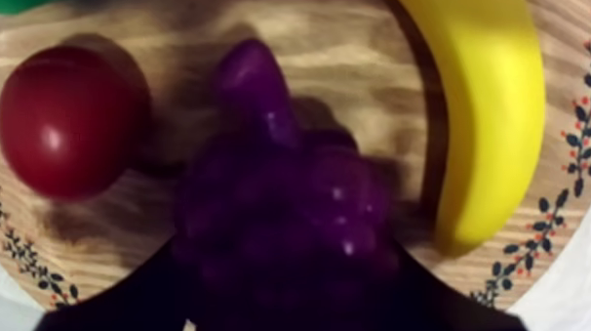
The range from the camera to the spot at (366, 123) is 0.13 meters.
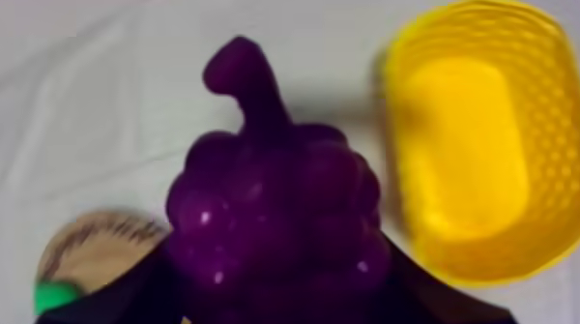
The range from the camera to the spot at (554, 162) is 0.30 meters.
